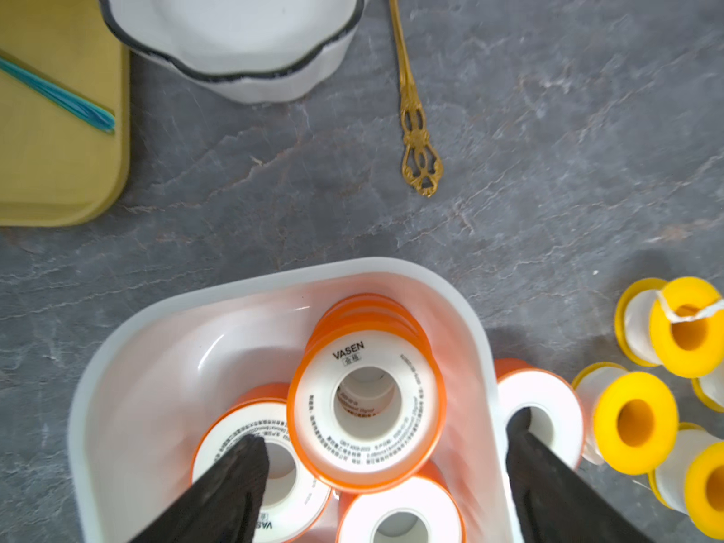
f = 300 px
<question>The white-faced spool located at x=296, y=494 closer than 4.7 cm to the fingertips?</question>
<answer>No</answer>
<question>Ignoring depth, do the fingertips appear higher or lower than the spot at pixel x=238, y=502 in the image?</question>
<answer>Higher</answer>
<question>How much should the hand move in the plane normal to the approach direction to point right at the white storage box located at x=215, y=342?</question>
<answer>Left: 9.6 cm, down: 2.1 cm</answer>
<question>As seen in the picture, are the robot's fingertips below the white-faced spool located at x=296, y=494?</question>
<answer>No</answer>
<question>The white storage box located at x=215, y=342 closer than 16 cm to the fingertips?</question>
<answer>Yes</answer>
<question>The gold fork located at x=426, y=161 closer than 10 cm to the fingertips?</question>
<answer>No</answer>
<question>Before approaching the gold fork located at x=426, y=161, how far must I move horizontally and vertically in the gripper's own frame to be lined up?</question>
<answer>Right: 2.5 cm, up: 6.1 cm</answer>
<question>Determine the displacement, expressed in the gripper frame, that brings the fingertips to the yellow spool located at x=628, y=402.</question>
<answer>Right: 15.2 cm, down: 6.4 cm, forward: 7.3 cm</answer>
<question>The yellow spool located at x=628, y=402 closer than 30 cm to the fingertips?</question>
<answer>Yes</answer>
